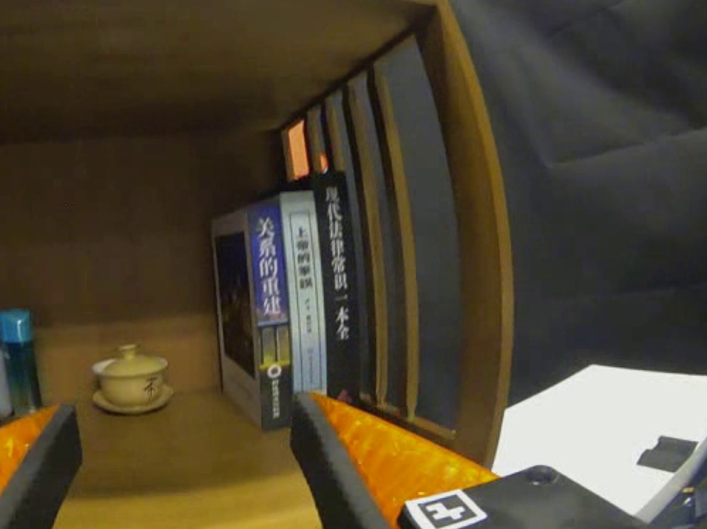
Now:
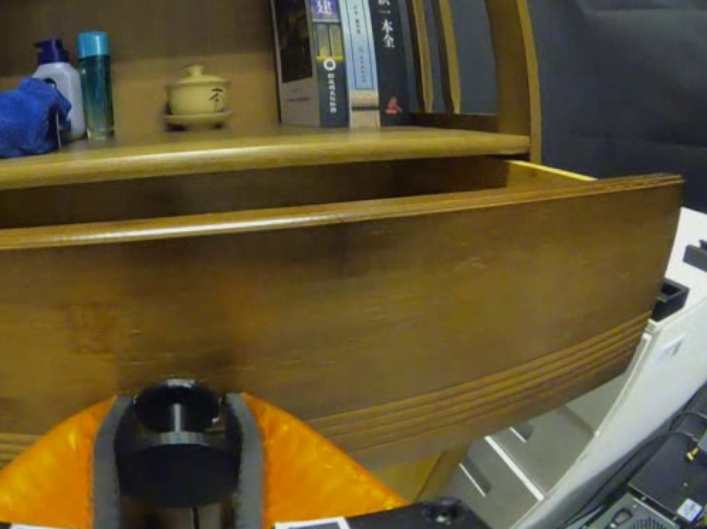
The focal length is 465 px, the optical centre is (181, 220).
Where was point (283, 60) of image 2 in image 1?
[225, 333]
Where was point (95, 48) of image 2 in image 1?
[18, 334]
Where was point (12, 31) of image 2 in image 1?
out of view
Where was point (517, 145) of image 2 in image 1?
hidden
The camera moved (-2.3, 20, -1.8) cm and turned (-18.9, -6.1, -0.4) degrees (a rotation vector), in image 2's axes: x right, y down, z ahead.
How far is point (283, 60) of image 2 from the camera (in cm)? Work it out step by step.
Same point in image 1: (225, 333)
Lens distortion: too large to triangulate
Depth by eye ≈ 54.7 cm
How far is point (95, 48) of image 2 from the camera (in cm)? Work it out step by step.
Same point in image 1: (18, 334)
Lens distortion: too large to triangulate
Depth by eye ≈ 50.0 cm
